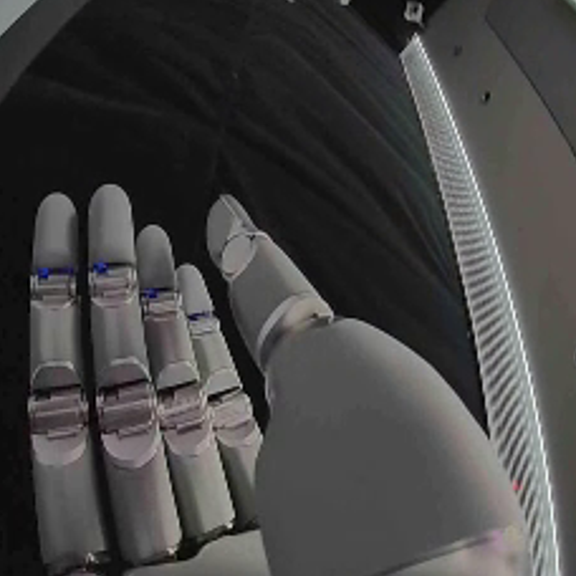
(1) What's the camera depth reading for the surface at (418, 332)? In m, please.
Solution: Around 1.10 m
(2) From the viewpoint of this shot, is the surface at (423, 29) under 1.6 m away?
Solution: No
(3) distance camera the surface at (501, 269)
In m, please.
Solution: Around 1.45 m
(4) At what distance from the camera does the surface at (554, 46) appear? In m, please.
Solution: Around 1.44 m
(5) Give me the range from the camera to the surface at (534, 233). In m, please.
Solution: Around 1.34 m
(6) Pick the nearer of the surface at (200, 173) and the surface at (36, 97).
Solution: The surface at (36, 97)
